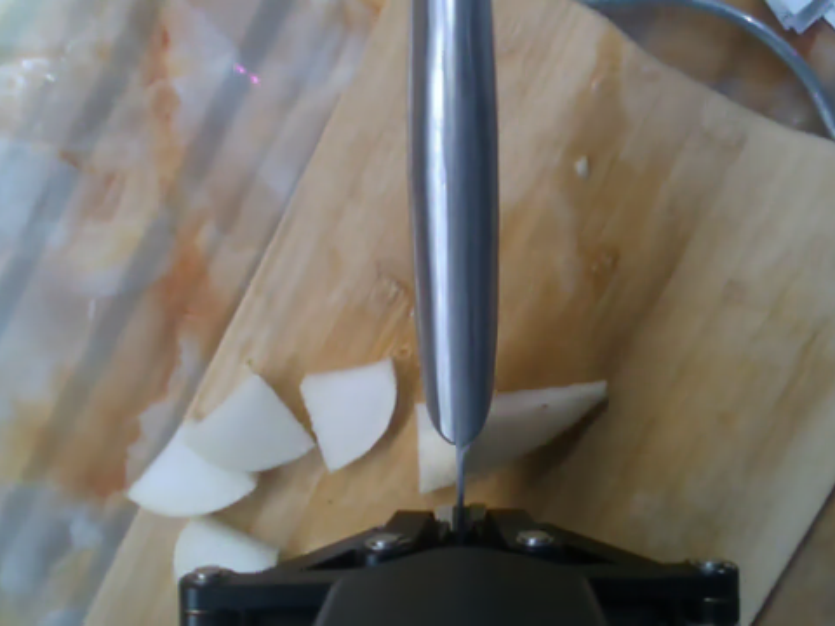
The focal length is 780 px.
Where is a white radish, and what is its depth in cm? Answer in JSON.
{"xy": [251, 437], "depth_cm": 28.0}
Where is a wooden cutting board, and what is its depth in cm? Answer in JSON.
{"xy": [731, 266], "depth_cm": 29.5}
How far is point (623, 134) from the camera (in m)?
0.29
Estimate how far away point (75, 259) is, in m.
0.30
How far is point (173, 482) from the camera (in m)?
0.28
